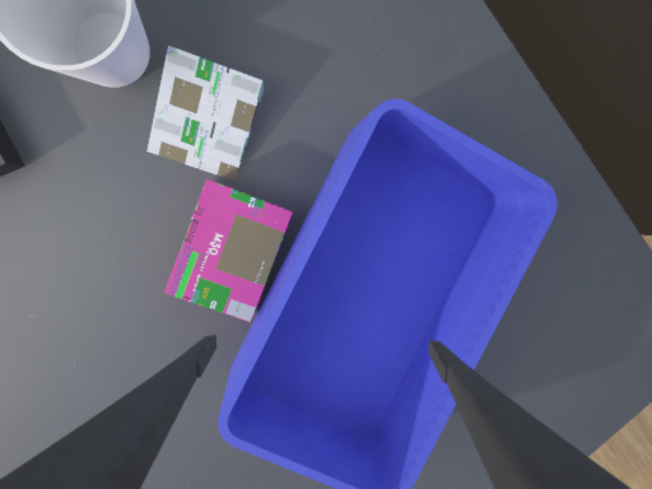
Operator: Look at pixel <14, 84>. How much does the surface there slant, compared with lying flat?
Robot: 0 degrees
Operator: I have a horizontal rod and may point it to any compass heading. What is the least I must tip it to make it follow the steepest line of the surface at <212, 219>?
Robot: 0 degrees
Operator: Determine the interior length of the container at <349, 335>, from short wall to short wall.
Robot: 27.0 cm
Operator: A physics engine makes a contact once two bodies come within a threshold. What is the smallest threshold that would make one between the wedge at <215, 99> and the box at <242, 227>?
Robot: 0.7 cm
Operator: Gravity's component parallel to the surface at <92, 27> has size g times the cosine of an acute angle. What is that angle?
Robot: 90 degrees
